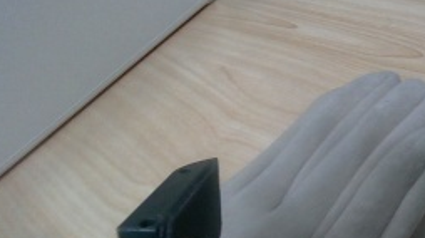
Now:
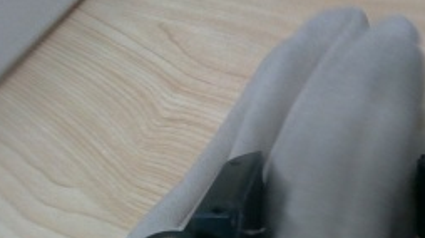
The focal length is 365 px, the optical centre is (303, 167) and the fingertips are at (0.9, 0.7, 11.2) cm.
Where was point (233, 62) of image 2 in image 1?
[278, 100]
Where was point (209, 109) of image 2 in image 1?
[257, 134]
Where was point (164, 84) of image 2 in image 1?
[223, 113]
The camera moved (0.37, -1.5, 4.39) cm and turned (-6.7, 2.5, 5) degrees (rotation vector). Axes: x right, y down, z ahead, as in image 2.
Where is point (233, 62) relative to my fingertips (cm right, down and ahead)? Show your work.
In image 1: (278, 100)
Lens distortion: small
Corrected for the turn = (278, 100) rotated by (6.7, -2.5, -5) degrees = (253, 58)
Disparity in x = 253 - 233 = 20 px
Pixels from centre = 253 - 303 = -50 px
Depth = (focal length * move right - pixels from centre * move ahead) / disparity = (365 * 0.37 - (-50) * 4.39) / 20 = (135.05 - (-219.5)) / 20 = 354.55 / 20 = 17.7 cm
Right of the camera = (x - centre x) * depth / focal length = (233 - 303) * 17.7 / 365 = -3.4 cm
Down from the camera = (y - centre y) * depth / focal length = (62 - 167) * 17.7 / 365 = -5.1 cm
Offset = (right, down, depth) - fingertips = (-3.4, -5.1, 17.7) - (0.9, 0.7, 11.2) = (-4.3, -5.8, 6.5) cm
If I closed now, would that point be between the fingertips? no
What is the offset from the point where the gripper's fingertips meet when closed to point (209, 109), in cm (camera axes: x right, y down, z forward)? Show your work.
In image 1: (257, 134)
Lens distortion: small
Corrected for the turn = (257, 134) rotated by (6.7, -2.5, -5) degrees = (235, 95)
Disparity in x = 235 - 209 = 26 px
Pixels from centre = 235 - 303 = -68 px
Depth = (focal length * move right - pixels from centre * move ahead) / disparity = (365 * 0.37 - (-68) * 4.39) / 26 = (135.05 - (-298.52)) / 26 = 433.57 / 26 = 16.7 cm
Right of the camera = (x - centre x) * depth / focal length = (209 - 303) * 16.7 / 365 = -4.3 cm
Down from the camera = (y - centre y) * depth / focal length = (109 - 167) * 16.7 / 365 = -2.7 cm
Offset = (right, down, depth) - fingertips = (-4.3, -2.7, 16.7) - (0.9, 0.7, 11.2) = (-5.2, -3.4, 5.5) cm
If I closed now, would that point be between the fingertips? no
